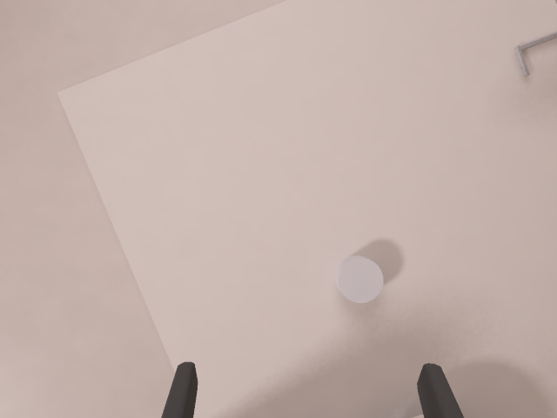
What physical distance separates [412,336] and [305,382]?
70 millimetres

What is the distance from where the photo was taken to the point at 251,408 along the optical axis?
26.6cm

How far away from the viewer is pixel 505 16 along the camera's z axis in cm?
26.5

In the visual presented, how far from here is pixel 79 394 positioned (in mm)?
266

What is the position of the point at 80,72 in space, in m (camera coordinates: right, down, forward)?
(-0.118, -0.081, 0.262)

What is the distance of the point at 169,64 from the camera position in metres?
0.260

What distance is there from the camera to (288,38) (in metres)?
0.262

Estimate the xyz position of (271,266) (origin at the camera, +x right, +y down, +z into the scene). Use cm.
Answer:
(-0.4, 3.4, 26.5)

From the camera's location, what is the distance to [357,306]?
26.6cm

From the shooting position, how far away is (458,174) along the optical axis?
0.266 metres

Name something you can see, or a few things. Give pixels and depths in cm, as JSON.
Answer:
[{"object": "cap", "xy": [359, 279], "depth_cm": 25.4}, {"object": "hex key", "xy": [528, 45], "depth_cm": 26.2}]

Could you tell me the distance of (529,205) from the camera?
0.268 meters

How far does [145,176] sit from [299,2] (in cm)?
13.8

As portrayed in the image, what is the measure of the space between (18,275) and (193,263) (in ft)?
0.346

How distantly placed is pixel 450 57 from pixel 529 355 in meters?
0.188
